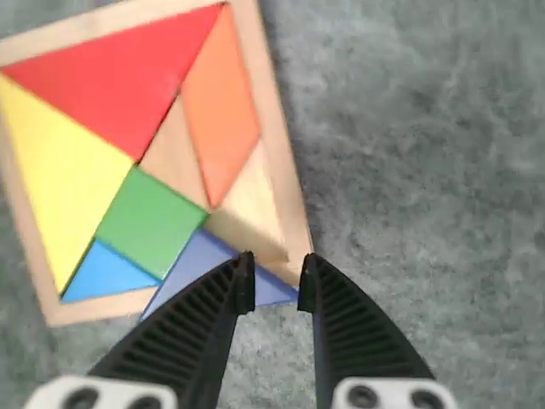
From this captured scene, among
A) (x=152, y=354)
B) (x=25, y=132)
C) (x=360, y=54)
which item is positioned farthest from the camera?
(x=25, y=132)

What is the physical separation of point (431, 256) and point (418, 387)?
0.297 ft

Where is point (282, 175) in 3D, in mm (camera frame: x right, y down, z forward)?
(6, -10, 158)

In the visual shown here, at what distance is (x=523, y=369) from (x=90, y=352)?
0.624ft

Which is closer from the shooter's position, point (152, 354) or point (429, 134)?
point (152, 354)

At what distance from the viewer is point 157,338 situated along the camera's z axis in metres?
0.09

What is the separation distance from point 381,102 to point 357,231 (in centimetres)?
5.2

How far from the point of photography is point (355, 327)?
9.4cm

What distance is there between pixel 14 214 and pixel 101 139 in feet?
0.19

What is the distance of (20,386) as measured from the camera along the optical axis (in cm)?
19.5

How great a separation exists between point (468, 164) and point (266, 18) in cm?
9.7

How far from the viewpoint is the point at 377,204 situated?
157 mm

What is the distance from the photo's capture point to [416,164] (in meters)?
0.15

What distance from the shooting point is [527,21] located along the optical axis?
5.51 inches

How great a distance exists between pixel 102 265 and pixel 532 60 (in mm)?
192

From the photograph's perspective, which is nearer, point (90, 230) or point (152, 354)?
point (152, 354)

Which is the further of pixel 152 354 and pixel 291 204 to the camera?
pixel 291 204

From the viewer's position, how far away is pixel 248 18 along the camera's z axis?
0.485 ft

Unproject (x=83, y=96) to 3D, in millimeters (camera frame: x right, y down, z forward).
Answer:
(-80, -45, 167)

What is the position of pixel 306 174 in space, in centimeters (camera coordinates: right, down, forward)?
(1.6, -1.1, 15.9)

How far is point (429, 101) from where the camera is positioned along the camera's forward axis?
0.15 meters

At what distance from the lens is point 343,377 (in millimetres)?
80

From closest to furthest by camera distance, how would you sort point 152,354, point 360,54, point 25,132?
point 152,354, point 360,54, point 25,132
